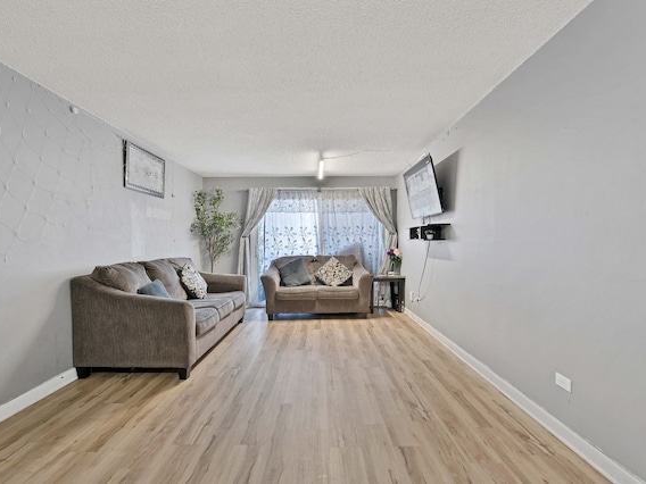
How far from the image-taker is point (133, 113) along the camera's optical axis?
131 inches

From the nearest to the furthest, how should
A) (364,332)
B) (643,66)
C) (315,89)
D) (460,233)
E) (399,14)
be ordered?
(643,66), (399,14), (315,89), (460,233), (364,332)

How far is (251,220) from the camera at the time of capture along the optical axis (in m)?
6.46

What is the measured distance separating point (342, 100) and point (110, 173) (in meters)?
2.49

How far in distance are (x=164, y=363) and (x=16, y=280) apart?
1265 mm

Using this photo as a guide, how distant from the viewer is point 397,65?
2.53 meters

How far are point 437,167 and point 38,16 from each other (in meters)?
3.85

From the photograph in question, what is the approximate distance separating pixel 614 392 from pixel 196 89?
3.30 m

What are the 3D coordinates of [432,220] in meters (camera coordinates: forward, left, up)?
(4.56, -1.39, 0.27)

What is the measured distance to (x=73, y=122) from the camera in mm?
3068

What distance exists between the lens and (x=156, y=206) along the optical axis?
15.3ft

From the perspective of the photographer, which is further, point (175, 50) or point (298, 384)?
point (298, 384)

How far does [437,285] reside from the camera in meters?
4.32

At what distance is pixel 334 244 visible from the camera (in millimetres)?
6604

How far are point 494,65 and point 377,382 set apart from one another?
255 cm

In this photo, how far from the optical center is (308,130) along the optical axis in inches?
154

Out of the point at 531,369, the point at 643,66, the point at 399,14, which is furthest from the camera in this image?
the point at 531,369

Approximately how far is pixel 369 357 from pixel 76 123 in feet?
11.5

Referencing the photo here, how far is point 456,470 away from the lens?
1.79 metres

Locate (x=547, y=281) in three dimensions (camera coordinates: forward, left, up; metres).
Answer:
(2.23, -1.38, -0.24)

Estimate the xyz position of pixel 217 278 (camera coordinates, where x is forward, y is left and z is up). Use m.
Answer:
(5.31, 1.59, -0.56)

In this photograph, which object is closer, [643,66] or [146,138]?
[643,66]

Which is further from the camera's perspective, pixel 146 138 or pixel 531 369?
pixel 146 138
